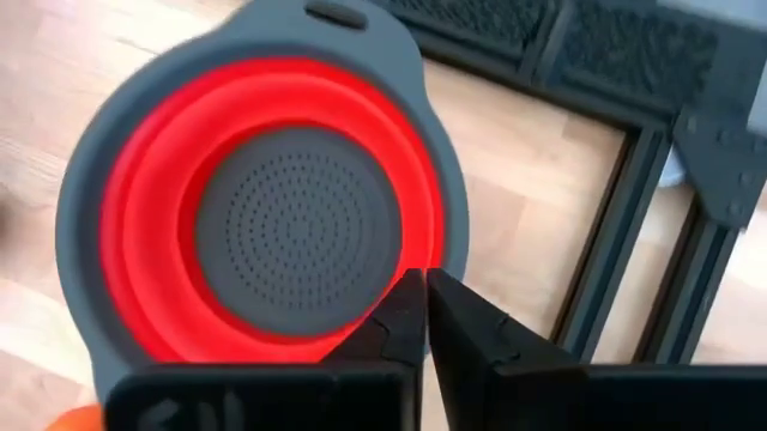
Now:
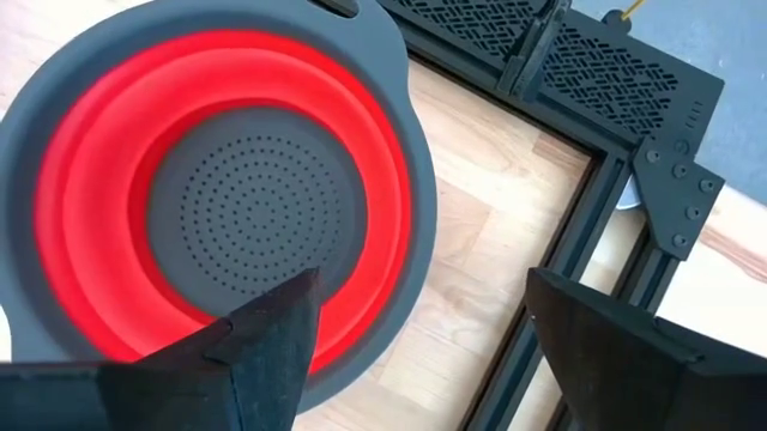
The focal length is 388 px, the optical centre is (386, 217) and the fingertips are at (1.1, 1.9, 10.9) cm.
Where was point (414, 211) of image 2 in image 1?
[444, 210]
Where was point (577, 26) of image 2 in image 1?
[596, 1]
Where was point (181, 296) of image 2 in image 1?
[235, 315]
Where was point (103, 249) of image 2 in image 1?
[161, 278]
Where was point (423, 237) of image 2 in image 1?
[457, 236]
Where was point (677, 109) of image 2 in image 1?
[720, 71]
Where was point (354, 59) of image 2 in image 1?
[369, 69]
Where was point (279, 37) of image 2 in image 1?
[295, 59]
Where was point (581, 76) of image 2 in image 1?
[608, 51]
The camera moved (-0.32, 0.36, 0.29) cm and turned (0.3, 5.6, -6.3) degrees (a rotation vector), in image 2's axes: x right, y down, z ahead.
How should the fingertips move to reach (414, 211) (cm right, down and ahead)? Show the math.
Same point in image 1: (444, 210)
Lens distortion: small
Without the rotation = (444, 210) rotated by (-0.3, -5.6, 6.3) degrees = (406, 216)
Shift in x = 406 − 414 = -8 px, too small to triangulate
Depth by eye ≈ 18.9 cm
Right of the camera = (x − centre x) × depth / focal length = (414 − 386) × 18.9 / 388 = 1.4 cm
Down from the camera = (y − centre y) × depth / focal length = (211 − 217) × 18.9 / 388 = -0.3 cm
From the fingertips = (right, down, depth) − fingertips = (1.4, -0.3, 18.9) − (1.1, 1.9, 10.9) = (0.3, -2.2, 8.0) cm
Between the fingers? no
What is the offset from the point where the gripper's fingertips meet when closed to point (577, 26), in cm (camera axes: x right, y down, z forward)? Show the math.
Same point in image 1: (596, 1)
Lens distortion: small
Without the rotation = (596, 1) rotated by (-0.3, -5.6, 6.3) degrees = (570, 35)
Shift in y = 35 − 26 = 9 px, too small to triangulate
Depth by eye ≈ 25.5 cm
Right of the camera ≈ 12.7 cm
Down from the camera ≈ -12.7 cm
From the fingertips = (right, down, depth) − fingertips = (12.7, -12.7, 25.5) − (1.1, 1.9, 10.9) = (11.6, -14.6, 14.6) cm
Between the fingers? no
